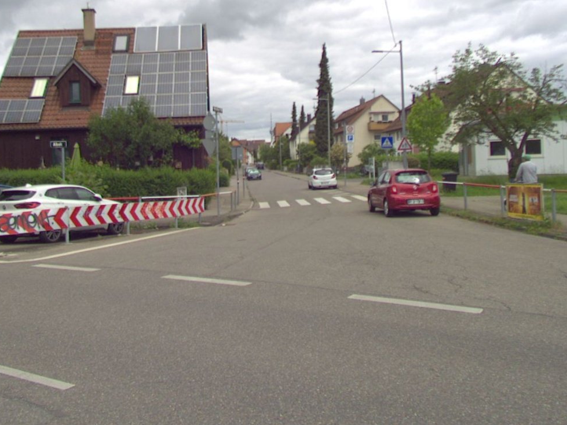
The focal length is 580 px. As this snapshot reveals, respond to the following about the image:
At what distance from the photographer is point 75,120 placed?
25.3 metres

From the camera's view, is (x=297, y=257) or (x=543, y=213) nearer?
(x=297, y=257)

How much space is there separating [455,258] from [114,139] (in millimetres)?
15988

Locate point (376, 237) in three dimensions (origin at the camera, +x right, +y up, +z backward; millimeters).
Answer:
(2101, -533, -13787)

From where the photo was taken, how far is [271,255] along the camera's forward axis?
10808mm

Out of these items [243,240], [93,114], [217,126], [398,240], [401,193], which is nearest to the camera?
[398,240]

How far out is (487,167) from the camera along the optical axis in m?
37.2

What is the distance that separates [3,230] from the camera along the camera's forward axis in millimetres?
12123

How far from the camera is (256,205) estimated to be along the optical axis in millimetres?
30209

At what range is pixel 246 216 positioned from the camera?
78.7ft

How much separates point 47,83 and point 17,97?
1.58 meters

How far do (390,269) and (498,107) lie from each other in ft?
73.0

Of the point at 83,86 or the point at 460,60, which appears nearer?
the point at 83,86

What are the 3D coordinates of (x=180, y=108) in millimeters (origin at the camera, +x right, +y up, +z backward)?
(-4752, 4663, -26080)

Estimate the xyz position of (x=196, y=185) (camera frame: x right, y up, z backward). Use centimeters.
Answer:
(-381, 114, -2487)

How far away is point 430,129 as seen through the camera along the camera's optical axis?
48655mm

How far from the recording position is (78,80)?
84.4ft

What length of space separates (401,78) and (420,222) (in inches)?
676

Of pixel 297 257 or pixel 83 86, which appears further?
pixel 83 86

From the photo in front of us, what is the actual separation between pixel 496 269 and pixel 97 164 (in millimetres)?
20282

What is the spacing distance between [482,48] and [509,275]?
24.5 metres

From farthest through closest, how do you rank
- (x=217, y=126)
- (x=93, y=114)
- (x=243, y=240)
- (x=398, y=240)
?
(x=93, y=114)
(x=217, y=126)
(x=243, y=240)
(x=398, y=240)

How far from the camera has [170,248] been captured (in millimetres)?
12507
